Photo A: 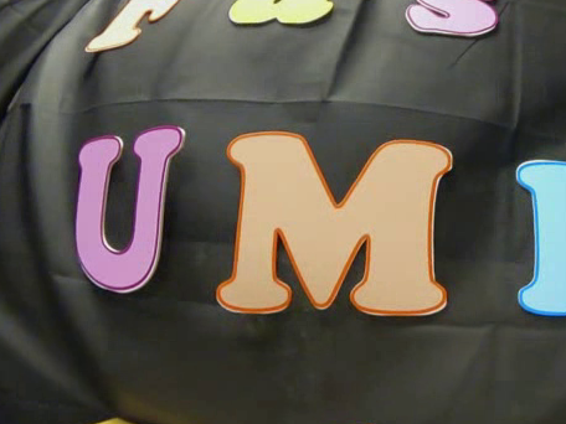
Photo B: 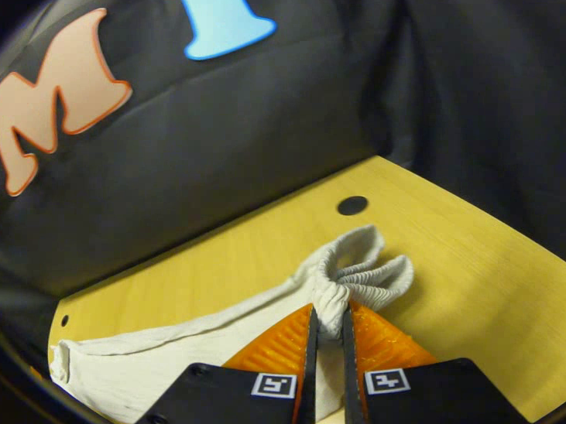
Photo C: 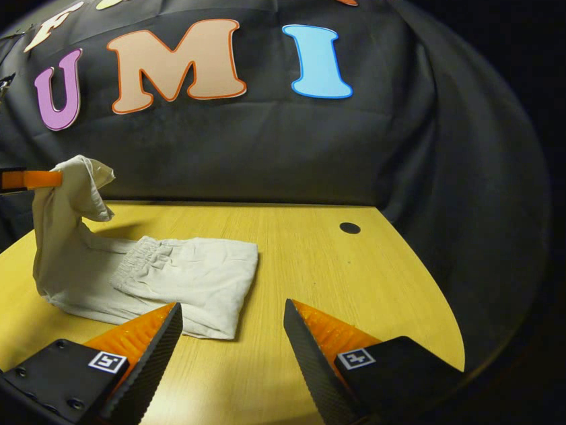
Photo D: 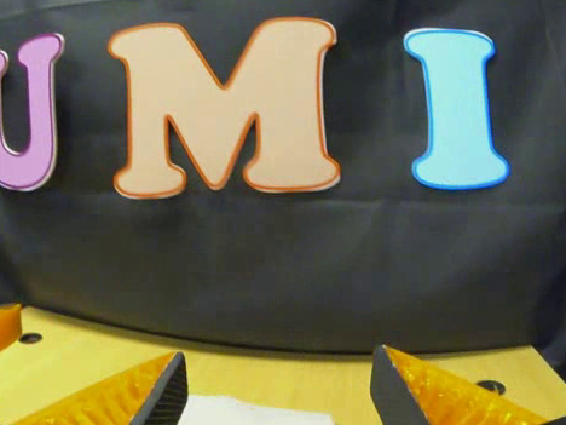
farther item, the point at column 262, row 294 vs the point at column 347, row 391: point at column 262, row 294
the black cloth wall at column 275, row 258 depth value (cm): 62
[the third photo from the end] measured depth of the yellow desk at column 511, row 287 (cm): 17
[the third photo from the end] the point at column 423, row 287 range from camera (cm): 23
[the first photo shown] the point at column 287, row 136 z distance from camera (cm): 61
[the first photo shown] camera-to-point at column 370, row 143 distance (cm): 58
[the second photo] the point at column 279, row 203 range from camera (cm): 53
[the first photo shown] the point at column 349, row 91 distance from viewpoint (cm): 62
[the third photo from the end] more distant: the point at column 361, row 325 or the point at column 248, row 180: point at column 248, row 180
